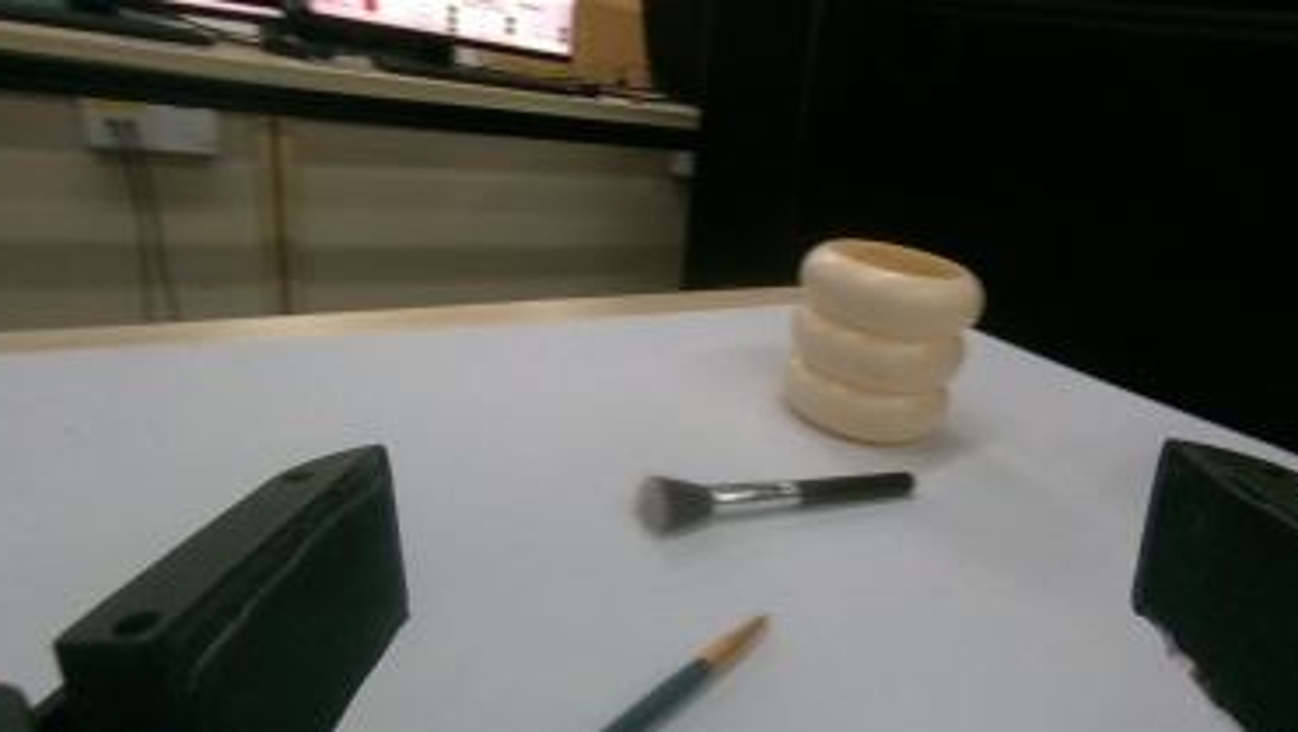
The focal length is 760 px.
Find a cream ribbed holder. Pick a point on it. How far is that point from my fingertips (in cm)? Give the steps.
Where the fingertips would meet: pixel (757, 471), depth ≈ 11.4 cm
Cream ribbed holder: pixel (890, 299), depth ≈ 39.9 cm
Forward = object depth - fingertip depth = 39.9 - 11.4 = 28.5 cm
Right of the fingertips ≈ 9.4 cm
Down from the fingertips ≈ -7.1 cm
Total distance = sqrt(forward^2 + right^2 + down^2) = sqrt(28.5^2 + 9.4^2 + (-7.1)^2) = 30.8 cm
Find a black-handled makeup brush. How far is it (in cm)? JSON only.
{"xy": [673, 502], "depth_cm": 31.8}
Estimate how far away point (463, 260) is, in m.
1.647
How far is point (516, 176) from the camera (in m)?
1.639
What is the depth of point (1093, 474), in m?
0.447
